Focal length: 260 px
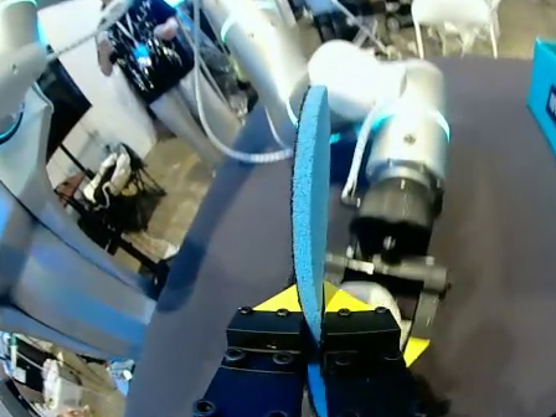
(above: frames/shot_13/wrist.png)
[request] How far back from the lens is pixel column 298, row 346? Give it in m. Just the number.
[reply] 0.078
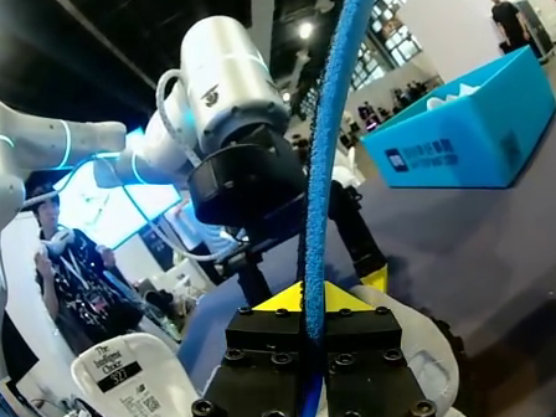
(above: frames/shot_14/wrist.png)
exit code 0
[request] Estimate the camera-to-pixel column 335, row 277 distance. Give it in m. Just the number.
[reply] 0.406
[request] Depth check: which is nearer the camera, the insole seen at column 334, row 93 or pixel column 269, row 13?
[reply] insole seen at column 334, row 93
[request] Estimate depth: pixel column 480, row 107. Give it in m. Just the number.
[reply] 0.236
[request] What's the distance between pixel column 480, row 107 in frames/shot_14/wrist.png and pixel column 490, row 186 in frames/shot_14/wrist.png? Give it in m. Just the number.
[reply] 0.123
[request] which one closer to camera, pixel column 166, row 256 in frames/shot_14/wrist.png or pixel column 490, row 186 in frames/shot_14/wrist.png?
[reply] pixel column 490, row 186 in frames/shot_14/wrist.png
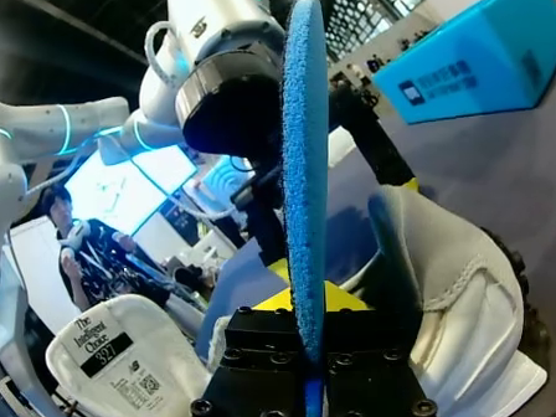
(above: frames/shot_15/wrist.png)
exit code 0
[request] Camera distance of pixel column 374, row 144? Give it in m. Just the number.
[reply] 0.152
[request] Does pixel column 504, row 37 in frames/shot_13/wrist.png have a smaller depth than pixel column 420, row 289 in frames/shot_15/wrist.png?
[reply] No
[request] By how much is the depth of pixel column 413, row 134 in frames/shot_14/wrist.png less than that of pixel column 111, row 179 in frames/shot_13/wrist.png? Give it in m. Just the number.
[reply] 1.249
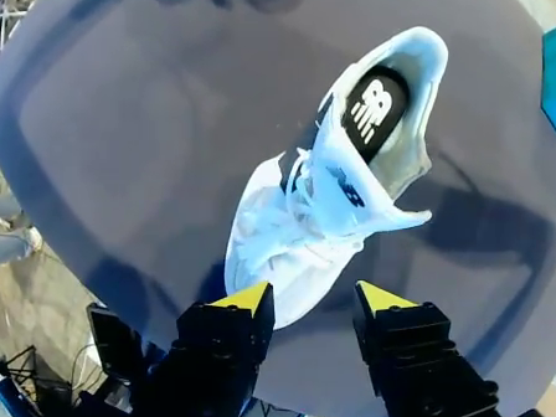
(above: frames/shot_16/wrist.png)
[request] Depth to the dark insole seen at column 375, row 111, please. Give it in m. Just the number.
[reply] 0.218
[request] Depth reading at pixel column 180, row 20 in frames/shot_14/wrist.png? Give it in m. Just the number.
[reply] 4.093
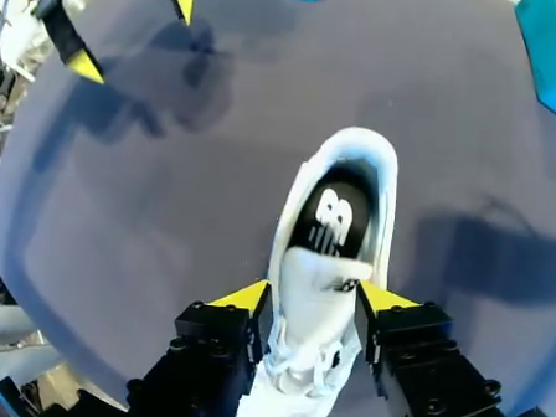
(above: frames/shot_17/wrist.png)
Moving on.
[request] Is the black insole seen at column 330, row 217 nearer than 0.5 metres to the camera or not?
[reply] Yes
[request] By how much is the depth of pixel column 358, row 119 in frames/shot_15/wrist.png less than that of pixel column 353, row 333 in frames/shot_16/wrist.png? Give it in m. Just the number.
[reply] 0.112
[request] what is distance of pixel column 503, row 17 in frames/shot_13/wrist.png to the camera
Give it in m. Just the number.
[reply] 1.835
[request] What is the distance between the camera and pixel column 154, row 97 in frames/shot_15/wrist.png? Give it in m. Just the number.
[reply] 0.275
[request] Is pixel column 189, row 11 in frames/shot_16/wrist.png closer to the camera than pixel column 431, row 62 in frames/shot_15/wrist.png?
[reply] Yes
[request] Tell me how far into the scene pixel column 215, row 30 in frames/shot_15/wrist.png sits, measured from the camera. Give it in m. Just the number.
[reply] 0.171
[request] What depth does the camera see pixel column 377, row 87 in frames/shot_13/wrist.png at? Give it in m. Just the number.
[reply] 0.262
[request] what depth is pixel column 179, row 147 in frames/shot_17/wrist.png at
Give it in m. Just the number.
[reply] 0.276
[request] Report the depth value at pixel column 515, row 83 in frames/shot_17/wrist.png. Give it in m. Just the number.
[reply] 0.249
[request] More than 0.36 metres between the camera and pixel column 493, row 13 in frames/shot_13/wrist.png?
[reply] Yes
